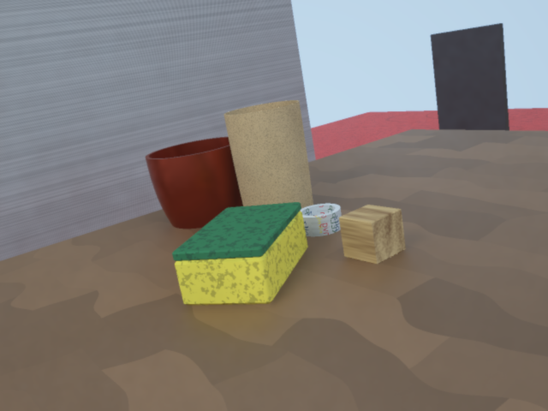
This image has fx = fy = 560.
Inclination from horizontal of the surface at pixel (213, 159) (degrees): 89 degrees
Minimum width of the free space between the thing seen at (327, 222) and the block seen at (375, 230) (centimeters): 4 centimetres
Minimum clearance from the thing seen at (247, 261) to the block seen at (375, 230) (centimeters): 3 centimetres
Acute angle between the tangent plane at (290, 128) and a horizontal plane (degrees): 90 degrees
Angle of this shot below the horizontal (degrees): 15 degrees
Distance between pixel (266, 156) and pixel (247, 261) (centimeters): 16 centimetres
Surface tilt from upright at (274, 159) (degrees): 1 degree
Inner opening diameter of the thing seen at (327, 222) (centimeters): 3 centimetres
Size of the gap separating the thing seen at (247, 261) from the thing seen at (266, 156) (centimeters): 5 centimetres
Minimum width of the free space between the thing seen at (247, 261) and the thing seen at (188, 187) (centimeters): 8 centimetres
